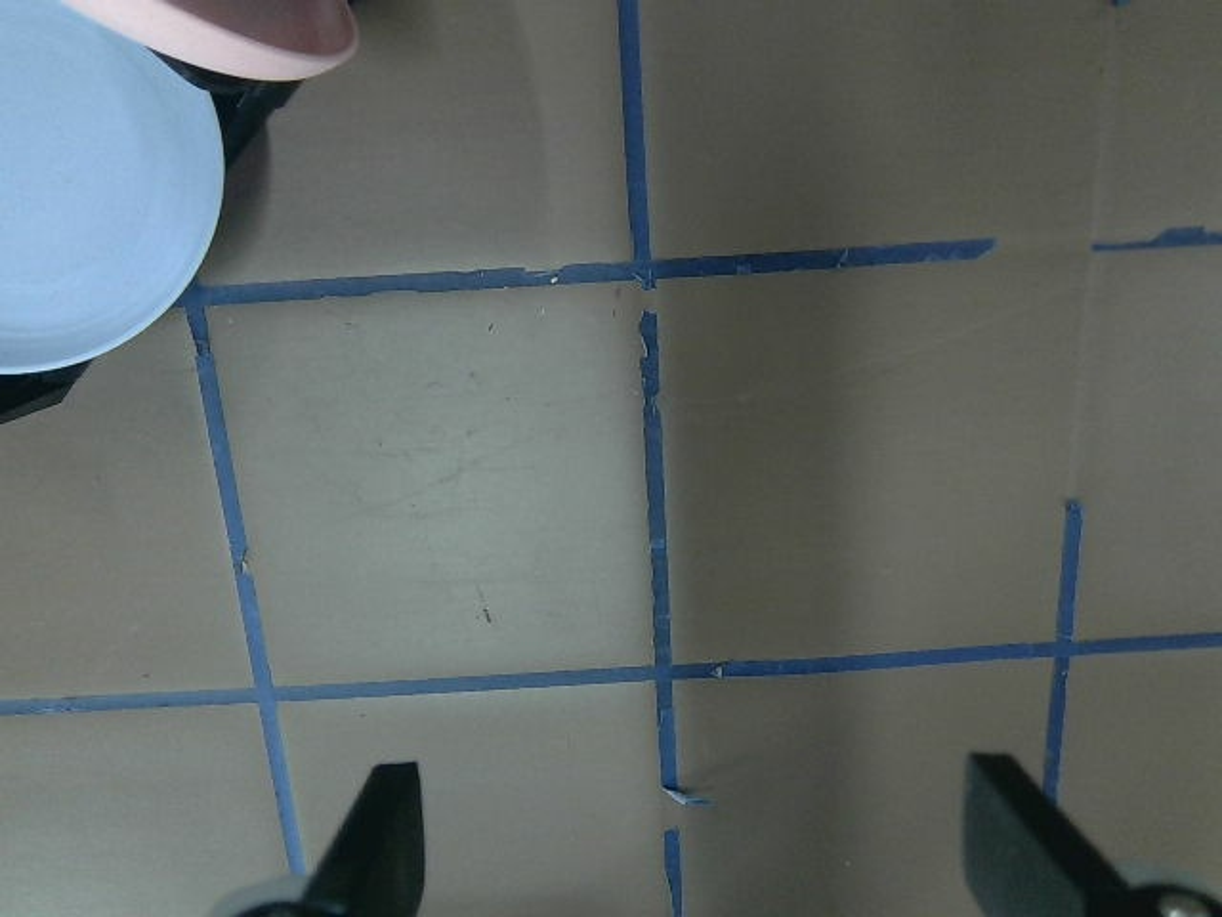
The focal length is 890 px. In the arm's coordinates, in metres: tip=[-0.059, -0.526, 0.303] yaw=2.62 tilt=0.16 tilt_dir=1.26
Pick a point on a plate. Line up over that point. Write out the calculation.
Plate: pixel (111, 161)
Spot straight below the gripper: (622, 412)
Gap right in the picture ~ -0.232 m
Gap up in the picture ~ 0.129 m
Picture right, in the arm's axes = (cos(yaw), sin(yaw)) = (cos(2.62), sin(2.62)) = (-0.867, 0.498)
Picture up, in the arm's axes = (-sin(yaw), cos(yaw)) = (-0.498, -0.867)
Move = gap right * picture right + gap up * picture up = -0.232 * (-0.867, 0.498) + 0.129 * (-0.498, -0.867) = (0.137, -0.227) m
Target = tip + move = (-0.059, -0.526) + (0.137, -0.227) = (0.078, -0.753) m
Distance to move = sqrt(0.137**2 + (-0.227)**2) = 0.265 m
Lined up before the move (within 0.02 m)? 0.265 >= 0.02, so no
